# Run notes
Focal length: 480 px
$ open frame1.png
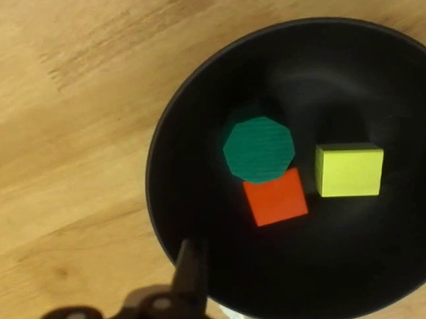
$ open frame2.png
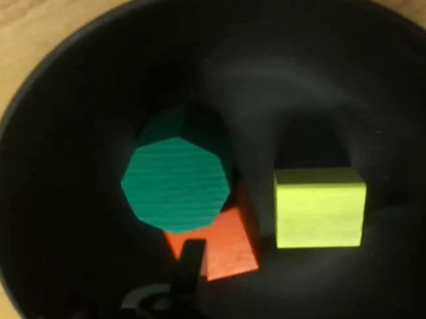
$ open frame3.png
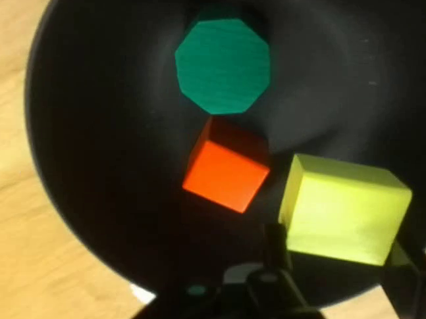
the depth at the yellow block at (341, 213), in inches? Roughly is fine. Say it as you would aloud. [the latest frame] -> Six inches.
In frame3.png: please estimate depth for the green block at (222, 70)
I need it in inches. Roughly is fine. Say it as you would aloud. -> Seven inches.
